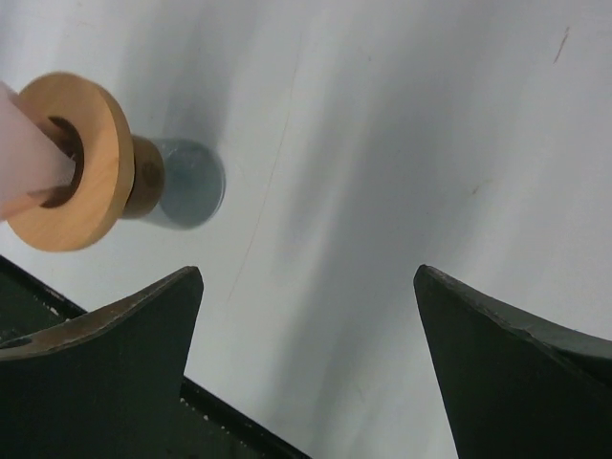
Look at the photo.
Question: distance camera point (130, 169)
No need to be exact.
Answer: roughly 0.23m

Question: How much distance lies between point (432, 172) and point (156, 69), point to point? No need to be exact.
Answer: roughly 0.31m

Question: What is the depth value of point (568, 392)? No need to be exact.
Answer: roughly 0.06m

Question: whats closer to the camera point (432, 172) or point (124, 288)
Answer: point (432, 172)

